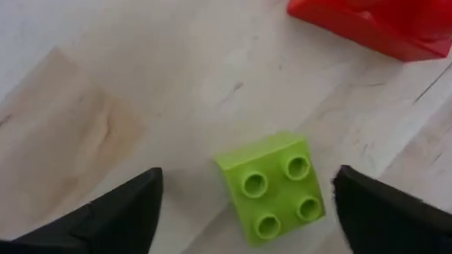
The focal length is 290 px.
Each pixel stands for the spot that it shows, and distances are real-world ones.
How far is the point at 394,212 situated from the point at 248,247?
0.223ft

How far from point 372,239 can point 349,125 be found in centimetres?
5.8

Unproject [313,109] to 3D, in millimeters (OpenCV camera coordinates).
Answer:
(37, -8, 123)

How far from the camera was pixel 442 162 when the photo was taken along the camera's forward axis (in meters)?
0.141

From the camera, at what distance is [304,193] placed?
10.3cm

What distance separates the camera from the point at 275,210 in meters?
0.102

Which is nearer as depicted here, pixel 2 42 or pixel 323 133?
pixel 2 42

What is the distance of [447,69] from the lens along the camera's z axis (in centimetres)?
13.5

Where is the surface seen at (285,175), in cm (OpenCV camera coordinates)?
(2.0, 1.7, 9.9)

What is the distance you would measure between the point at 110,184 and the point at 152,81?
42 mm

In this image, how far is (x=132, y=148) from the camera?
10.8 cm

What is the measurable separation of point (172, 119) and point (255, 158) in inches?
1.39

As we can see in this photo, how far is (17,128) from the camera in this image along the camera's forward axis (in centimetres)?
9.8

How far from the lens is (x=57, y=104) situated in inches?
3.95

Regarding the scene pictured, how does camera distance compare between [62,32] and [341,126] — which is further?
[341,126]

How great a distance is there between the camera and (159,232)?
11.4 cm

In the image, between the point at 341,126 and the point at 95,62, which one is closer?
the point at 95,62
